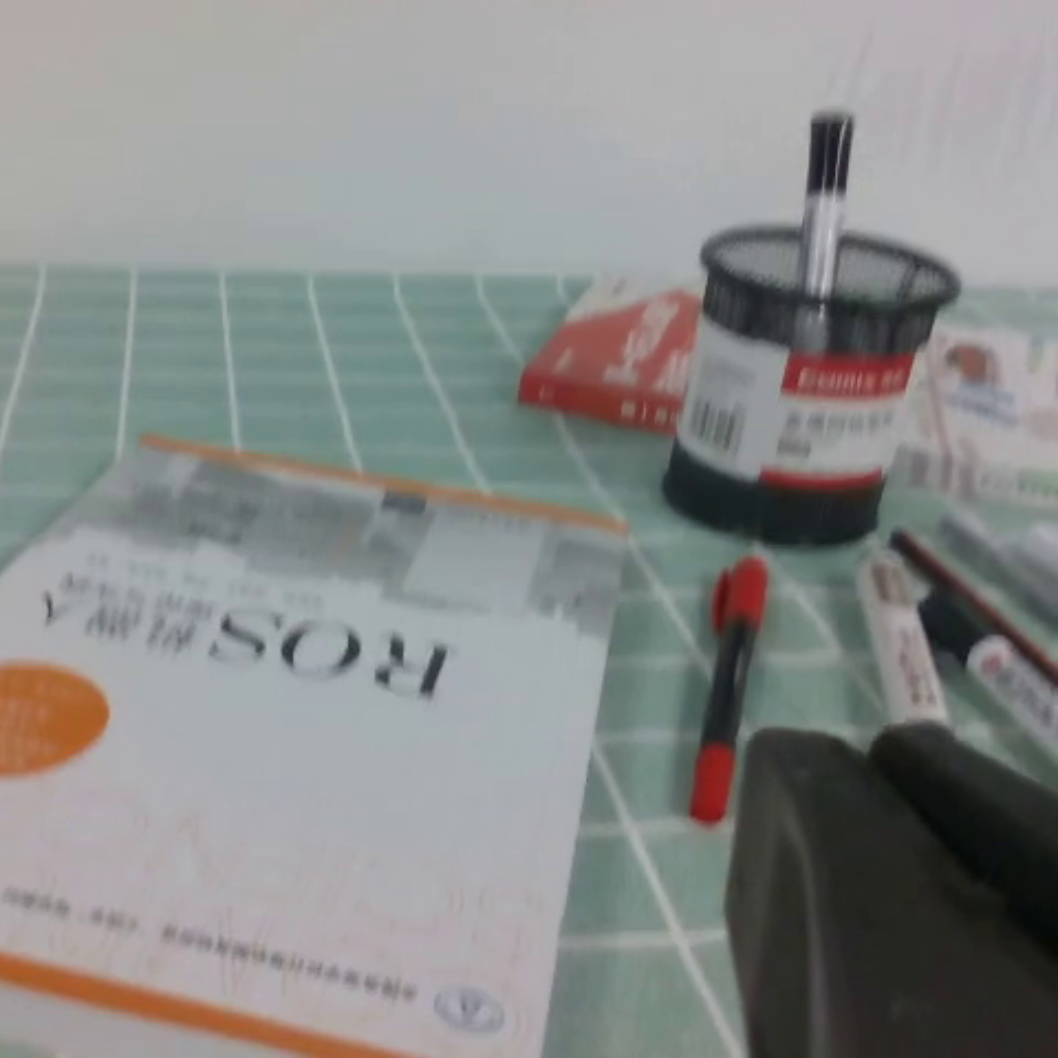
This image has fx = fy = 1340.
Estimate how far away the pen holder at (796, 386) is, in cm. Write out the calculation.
Actual span ≈ 7.8 cm
Edge pixels: (691, 368), (901, 403)
Span in the image = √((901 − 691)² + (403 − 368)²) = 213 px
Distance from the camera = focal length × actual span ÷ span in the image = 1340 × 7.8 ÷ 213 = 49.1 cm
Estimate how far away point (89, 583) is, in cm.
45.1
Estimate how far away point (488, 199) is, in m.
0.82
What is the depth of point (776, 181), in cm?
82.2
